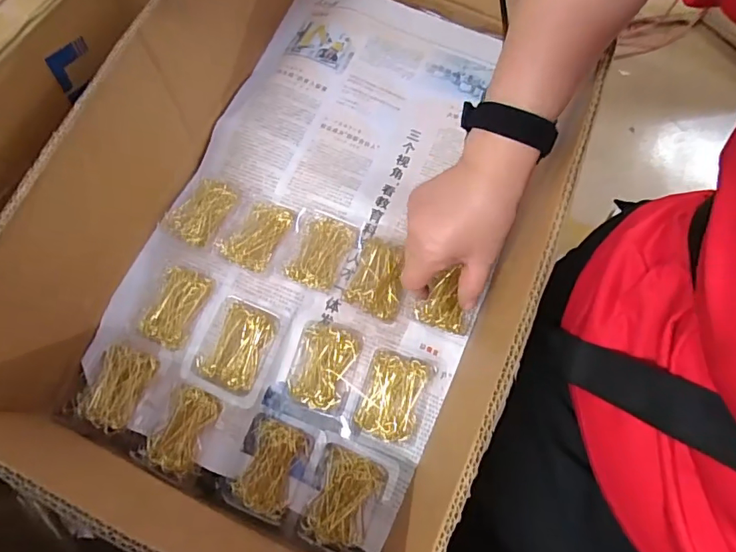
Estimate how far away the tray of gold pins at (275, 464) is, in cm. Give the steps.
Opposite edges: (291, 424), (252, 516)
Actual size ≈ 8.7 cm
Size in pixels = √((291 - 252)² + (516 - 424)²) = 100 px
Focal length ≈ 480 px
Distance = focal length · actual size / size in pixels = 480 · 8.7 / 100 = 41.8 cm
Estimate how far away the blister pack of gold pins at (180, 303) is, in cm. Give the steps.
Opposite edges: (194, 270), (155, 343)
Actual size ≈ 7.5 cm
Size in pixels = √((194 - 155)² + (343 - 270)²) = 83 px
Distance = focal length · actual size / size in pixels = 480 · 7.5 / 83 = 43.4 cm
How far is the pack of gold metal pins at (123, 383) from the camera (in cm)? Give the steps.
Opposite edges: (137, 348), (95, 428)
Actual size ≈ 7.8 cm
Size in pixels = √((137 - 95)² + (428 - 348)²) = 90 px
Distance = focal length · actual size / size in pixels = 480 · 7.8 / 90 = 41.6 cm
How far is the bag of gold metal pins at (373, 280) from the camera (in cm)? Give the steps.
Opposite edges: (395, 244), (366, 313)
Actual size ≈ 7.0 cm
Size in pixels = √((395 - 366)² + (313 - 244)²) = 75 px
Distance = focal length · actual size / size in pixels = 480 · 7.0 / 75 = 44.8 cm
